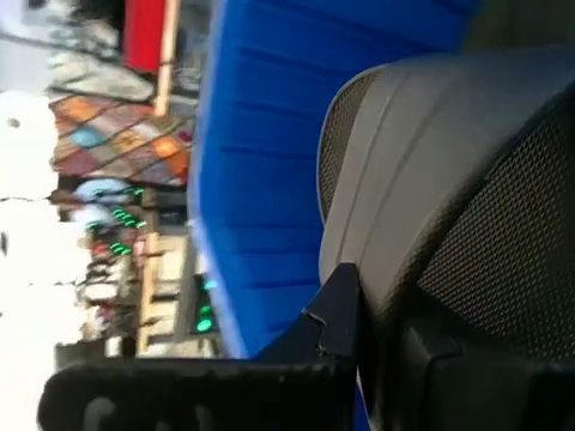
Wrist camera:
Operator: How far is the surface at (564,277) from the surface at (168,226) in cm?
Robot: 324.1cm
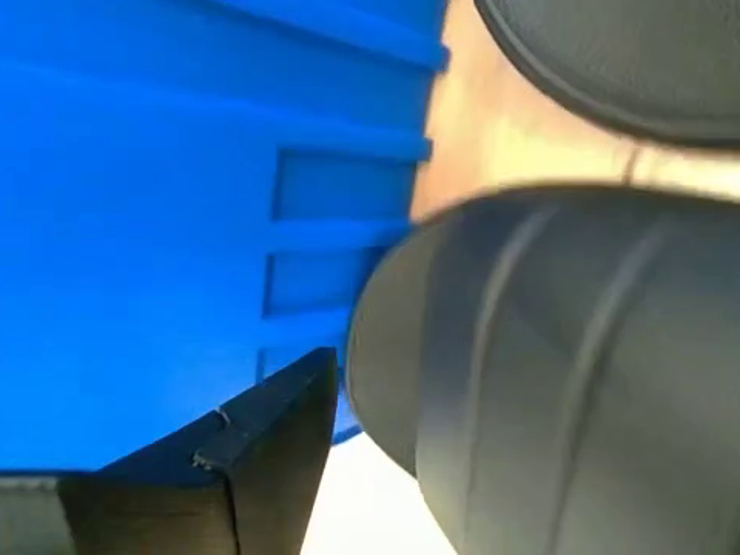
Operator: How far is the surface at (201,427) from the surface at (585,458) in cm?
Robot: 6.4cm
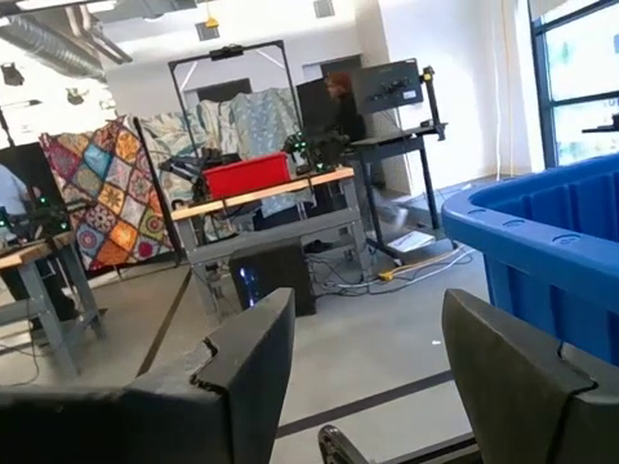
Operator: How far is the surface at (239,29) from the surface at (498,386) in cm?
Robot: 616.6cm
